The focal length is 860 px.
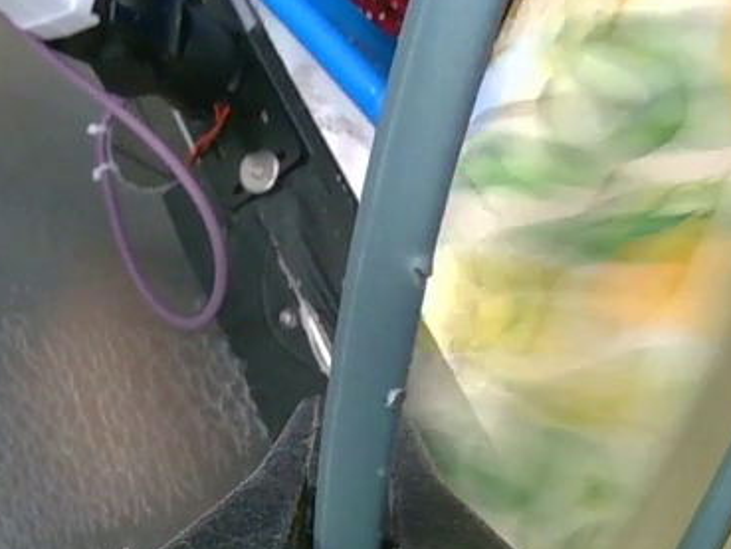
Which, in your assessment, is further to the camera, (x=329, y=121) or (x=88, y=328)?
(x=88, y=328)

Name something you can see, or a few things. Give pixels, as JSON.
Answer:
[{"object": "grey-blue plastic hanger", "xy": [417, 167]}]

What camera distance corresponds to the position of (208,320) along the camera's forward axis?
58.3 centimetres

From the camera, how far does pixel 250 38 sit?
0.593 m

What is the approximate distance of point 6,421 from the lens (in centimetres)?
65.7

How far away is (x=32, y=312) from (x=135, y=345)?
10.8 cm

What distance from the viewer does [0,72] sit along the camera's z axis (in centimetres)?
71.7

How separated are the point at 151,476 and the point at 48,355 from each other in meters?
0.133

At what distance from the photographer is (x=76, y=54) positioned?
487 mm

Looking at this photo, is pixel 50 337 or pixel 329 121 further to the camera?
pixel 50 337

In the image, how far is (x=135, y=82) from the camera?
0.516 metres

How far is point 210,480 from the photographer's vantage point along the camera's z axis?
1.852 feet

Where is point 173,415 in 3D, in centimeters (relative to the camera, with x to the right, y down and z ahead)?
(-13.0, 9.6, 58.6)

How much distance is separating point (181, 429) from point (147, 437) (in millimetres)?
29

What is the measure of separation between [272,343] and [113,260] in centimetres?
15.3

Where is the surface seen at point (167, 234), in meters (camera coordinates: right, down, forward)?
(-0.139, -0.027, 0.611)

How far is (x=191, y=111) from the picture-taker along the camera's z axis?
0.590 meters
